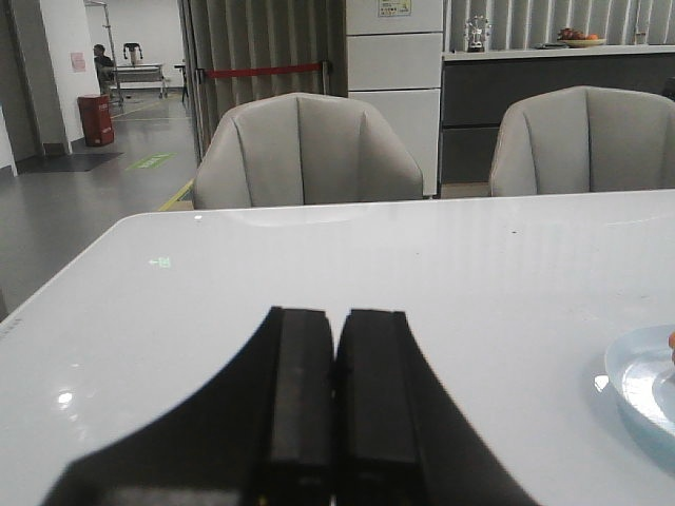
Prompt: Okay, how far behind the surface at column 430, row 412 does the surface at column 237, row 128 sit? Round it.
Response: Just about 107 centimetres.

Prompt: Along the viewing direction, how far away is the surface at column 643, row 268? Round it.
Response: The camera is 61 centimetres from the surface at column 643, row 268.

Prompt: Compute the norm of the vector from the surface at column 517, row 151 to the surface at column 430, row 412. Round it.
Response: approx 106 centimetres

Prompt: depth of the surface at column 476, row 414
Round it.
Response: The surface at column 476, row 414 sits about 39 centimetres away.

Prompt: Which is the far one, the surface at column 642, row 160 or the surface at column 83, row 395?
Response: The surface at column 642, row 160, I'd say.

Prompt: For this image, determine the depth of the surface at column 517, row 151. Round it.
Response: I'd estimate 106 centimetres.

